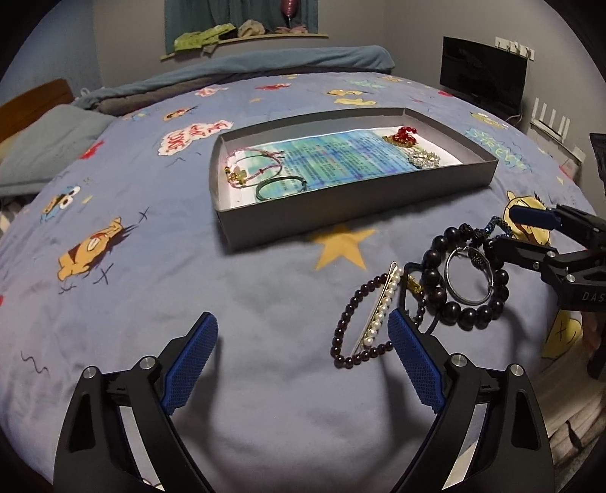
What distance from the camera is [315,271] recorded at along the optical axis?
5.98 inches

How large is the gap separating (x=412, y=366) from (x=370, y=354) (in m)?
0.046

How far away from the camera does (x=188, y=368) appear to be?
0.076 meters

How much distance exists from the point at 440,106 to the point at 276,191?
0.612 meters

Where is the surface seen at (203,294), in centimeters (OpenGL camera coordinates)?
(-6.4, -2.9, -14.0)

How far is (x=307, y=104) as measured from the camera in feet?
1.458

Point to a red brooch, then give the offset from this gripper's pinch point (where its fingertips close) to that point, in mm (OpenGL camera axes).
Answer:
[403,137], offset (140, 193, -145)

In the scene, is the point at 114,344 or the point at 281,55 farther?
the point at 281,55

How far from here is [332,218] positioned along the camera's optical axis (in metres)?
0.169

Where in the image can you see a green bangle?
(280, 188)

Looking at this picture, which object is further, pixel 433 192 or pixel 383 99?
pixel 383 99

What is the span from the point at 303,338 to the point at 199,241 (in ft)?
0.359

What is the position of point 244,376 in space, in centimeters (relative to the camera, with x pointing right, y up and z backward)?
(-3.3, -6.9, -11.3)

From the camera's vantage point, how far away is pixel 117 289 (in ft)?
0.443

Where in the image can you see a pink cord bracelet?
[254, 167]

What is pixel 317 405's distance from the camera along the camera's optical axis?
106 mm

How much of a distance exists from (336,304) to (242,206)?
3.30 inches

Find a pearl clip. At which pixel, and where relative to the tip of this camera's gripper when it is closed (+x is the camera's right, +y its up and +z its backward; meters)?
(381, 315), offset (0.048, -0.005, -0.004)

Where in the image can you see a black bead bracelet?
(455, 311)

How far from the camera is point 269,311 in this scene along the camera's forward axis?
0.137 metres

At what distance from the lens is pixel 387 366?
4.67 inches

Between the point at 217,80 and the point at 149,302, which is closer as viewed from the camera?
the point at 149,302

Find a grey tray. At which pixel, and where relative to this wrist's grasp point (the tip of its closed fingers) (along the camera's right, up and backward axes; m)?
[360, 212], offset (0.044, 0.064, -0.043)
